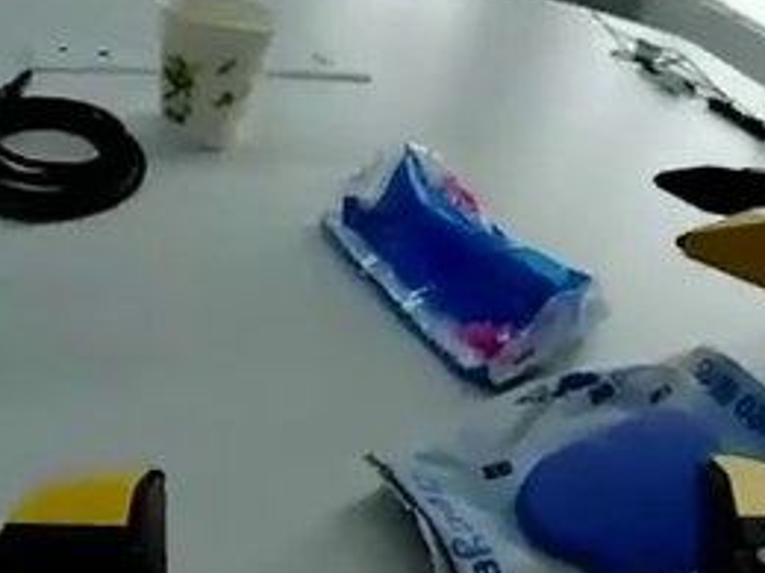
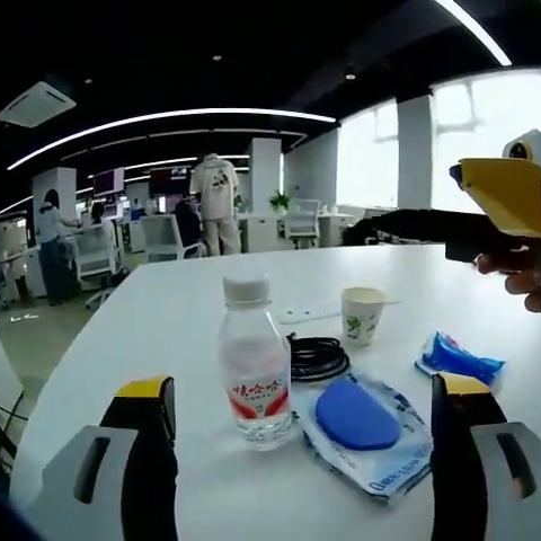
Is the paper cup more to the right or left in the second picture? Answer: Right.
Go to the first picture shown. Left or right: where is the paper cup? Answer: Left.
